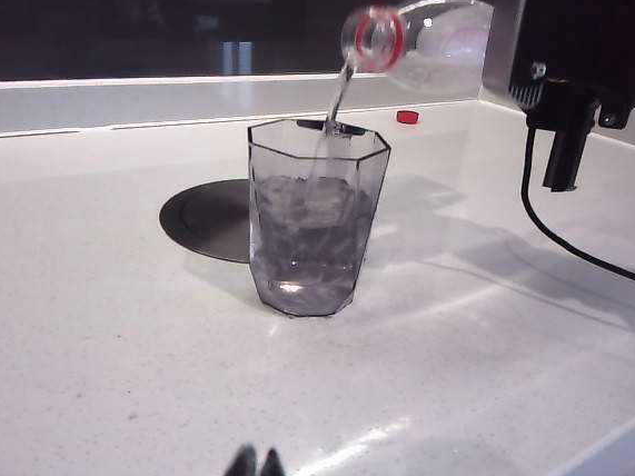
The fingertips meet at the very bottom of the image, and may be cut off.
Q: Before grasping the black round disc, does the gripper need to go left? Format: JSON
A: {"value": true}
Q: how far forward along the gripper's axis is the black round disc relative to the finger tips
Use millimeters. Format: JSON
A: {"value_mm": 315}
